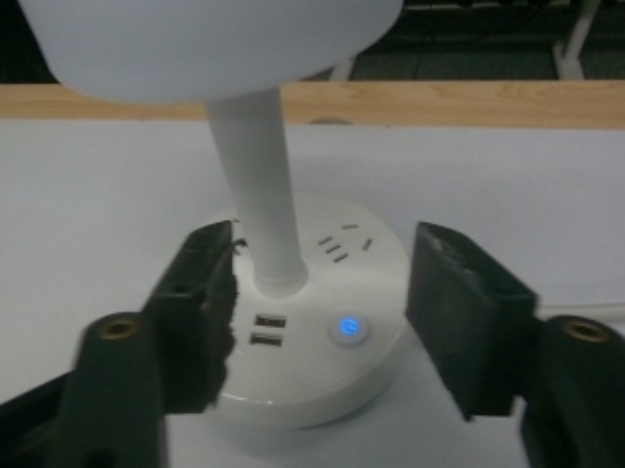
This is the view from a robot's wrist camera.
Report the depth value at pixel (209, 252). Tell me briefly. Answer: Seen from the camera, pixel (209, 252) lies at a depth of 8.9 centimeters.
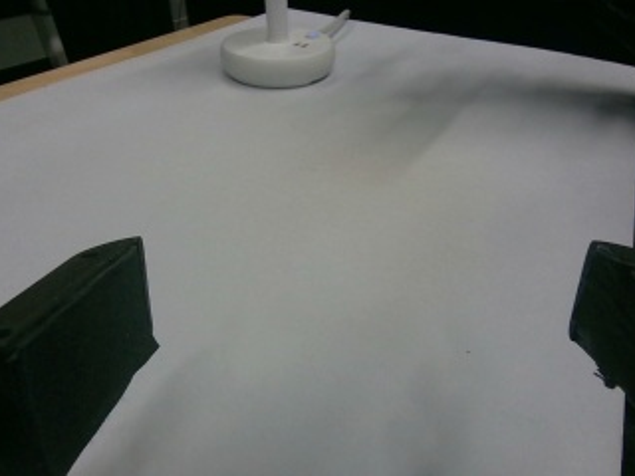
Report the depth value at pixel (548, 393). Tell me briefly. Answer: Seen from the camera, pixel (548, 393) lies at a depth of 17.4 centimeters.
